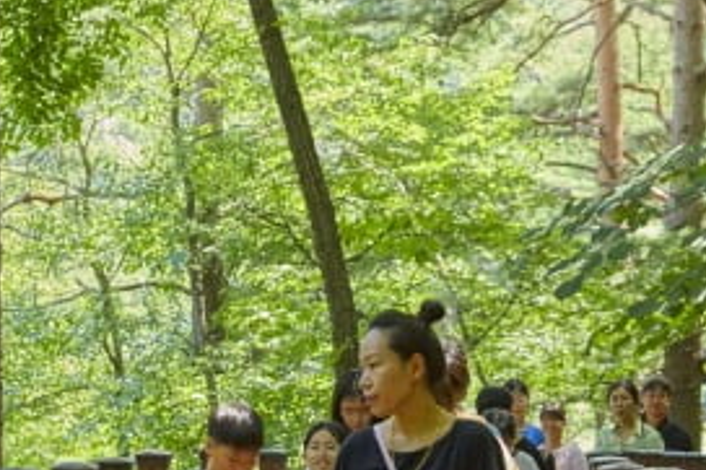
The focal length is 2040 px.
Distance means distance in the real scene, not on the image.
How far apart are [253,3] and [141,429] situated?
721 cm

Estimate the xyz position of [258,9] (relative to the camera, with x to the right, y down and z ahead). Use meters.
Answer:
(-0.73, -1.73, 15.65)

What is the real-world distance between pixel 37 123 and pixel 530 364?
10094mm

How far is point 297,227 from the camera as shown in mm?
22119

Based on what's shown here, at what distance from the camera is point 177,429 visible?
21.7m

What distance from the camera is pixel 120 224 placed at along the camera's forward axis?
2283 centimetres

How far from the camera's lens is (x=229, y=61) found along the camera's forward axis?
73.2 ft

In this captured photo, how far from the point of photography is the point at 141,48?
23142mm

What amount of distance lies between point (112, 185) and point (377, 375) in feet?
65.3

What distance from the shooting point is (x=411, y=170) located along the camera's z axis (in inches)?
796

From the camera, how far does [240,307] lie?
69.9 feet

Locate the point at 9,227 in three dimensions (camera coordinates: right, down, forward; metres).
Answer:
(-4.61, -0.11, 27.23)

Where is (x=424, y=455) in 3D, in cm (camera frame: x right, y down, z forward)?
(20, 63, 589)

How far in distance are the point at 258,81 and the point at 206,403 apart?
11.6 ft

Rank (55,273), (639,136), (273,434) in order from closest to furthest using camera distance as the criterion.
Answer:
(273,434) < (55,273) < (639,136)

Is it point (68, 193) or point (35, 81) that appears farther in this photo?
point (68, 193)

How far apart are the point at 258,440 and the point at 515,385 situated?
5129mm

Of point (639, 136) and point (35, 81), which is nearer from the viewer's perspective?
point (35, 81)

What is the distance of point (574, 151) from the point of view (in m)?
34.9

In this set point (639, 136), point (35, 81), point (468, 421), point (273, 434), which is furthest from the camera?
point (639, 136)

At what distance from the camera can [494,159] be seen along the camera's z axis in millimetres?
20833

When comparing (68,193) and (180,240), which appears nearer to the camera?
(180,240)

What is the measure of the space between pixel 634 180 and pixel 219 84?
15040 millimetres
